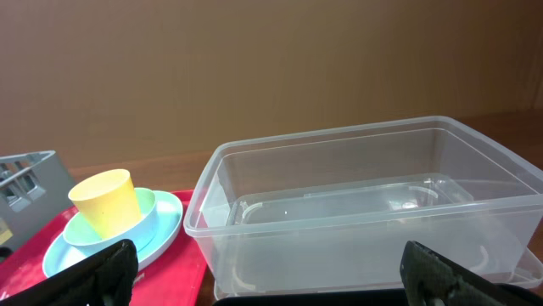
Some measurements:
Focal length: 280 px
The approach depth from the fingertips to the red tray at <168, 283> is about 148 millimetres.
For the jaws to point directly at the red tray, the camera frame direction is down.
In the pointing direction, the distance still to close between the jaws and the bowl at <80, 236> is 200 millimetres.
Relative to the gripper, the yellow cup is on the left.
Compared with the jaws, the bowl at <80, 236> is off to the left.
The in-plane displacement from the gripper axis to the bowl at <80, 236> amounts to 244 millimetres left and 173 millimetres down.
